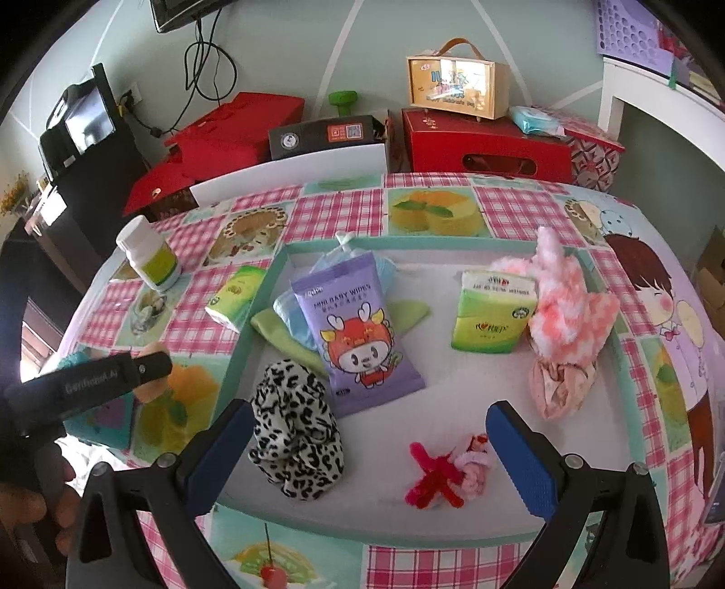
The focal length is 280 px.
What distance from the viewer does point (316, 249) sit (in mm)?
255

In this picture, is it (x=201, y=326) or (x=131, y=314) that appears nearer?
(x=201, y=326)

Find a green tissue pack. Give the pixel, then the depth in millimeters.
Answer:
(492, 313), 153 millimeters

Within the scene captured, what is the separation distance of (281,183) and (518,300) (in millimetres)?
446

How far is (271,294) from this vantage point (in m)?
0.24

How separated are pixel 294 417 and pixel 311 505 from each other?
0.200 ft

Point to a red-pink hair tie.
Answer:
(447, 471)

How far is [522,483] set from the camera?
0.07 m

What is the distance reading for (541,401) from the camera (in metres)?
0.14

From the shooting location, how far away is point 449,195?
0.32m

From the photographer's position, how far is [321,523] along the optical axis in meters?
0.14

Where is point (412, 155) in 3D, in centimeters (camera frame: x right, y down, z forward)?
(7.8, -28.7, 42.2)

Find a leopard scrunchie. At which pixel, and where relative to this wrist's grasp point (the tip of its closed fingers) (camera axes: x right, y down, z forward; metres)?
(295, 435), offset (-0.043, 0.031, 0.020)

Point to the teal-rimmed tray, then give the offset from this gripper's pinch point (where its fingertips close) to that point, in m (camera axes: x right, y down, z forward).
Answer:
[254,335], offset (-0.092, -0.023, 0.082)

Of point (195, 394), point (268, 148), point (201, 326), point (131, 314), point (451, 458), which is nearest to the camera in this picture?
point (451, 458)

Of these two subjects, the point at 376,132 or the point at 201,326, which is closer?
the point at 201,326

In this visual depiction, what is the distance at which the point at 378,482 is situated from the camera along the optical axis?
15.1cm

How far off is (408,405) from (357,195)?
281 mm

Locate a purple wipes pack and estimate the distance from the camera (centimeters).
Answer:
(356, 345), 17.6 centimeters

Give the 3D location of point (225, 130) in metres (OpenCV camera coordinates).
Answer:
(-0.278, -0.370, 0.399)

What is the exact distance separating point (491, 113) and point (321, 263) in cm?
48.1

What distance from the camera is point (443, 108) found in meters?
0.45
